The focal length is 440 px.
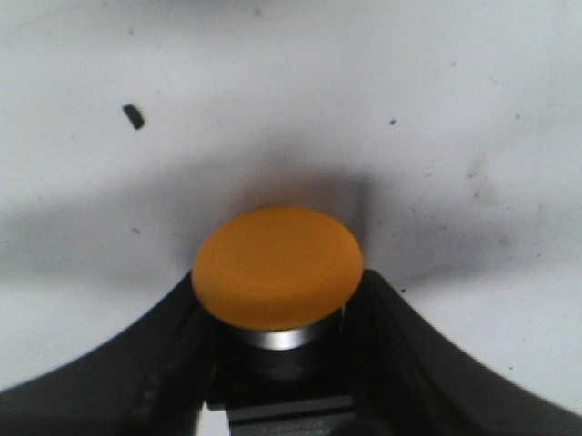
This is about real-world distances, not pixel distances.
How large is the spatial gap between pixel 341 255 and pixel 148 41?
62mm

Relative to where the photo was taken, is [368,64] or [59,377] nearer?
[59,377]

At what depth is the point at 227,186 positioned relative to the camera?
4.41 inches

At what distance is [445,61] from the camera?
104mm

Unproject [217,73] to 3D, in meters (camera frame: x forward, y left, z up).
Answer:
(0.099, 0.016, 0.028)

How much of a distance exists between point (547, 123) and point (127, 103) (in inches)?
4.05

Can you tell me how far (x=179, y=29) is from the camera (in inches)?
3.71

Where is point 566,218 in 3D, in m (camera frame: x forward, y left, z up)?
(0.129, -0.079, -0.006)

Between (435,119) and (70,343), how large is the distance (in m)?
0.117

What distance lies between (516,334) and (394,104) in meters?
0.093

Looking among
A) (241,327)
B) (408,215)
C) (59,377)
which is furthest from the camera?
(408,215)

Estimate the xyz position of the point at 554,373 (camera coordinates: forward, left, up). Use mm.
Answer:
(160, -93, -63)

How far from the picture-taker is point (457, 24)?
101mm

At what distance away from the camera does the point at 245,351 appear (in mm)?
102

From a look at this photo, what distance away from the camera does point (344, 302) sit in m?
0.093

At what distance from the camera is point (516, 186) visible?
4.81 inches

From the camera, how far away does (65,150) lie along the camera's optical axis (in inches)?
4.06

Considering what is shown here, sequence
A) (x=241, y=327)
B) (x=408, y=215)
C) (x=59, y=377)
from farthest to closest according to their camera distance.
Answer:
(x=408, y=215), (x=241, y=327), (x=59, y=377)

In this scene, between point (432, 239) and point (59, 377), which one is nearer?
point (59, 377)

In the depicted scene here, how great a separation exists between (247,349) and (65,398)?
45 mm

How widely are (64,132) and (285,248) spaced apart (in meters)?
0.056

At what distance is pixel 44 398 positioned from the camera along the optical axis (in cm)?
6.2

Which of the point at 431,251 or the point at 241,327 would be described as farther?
the point at 431,251
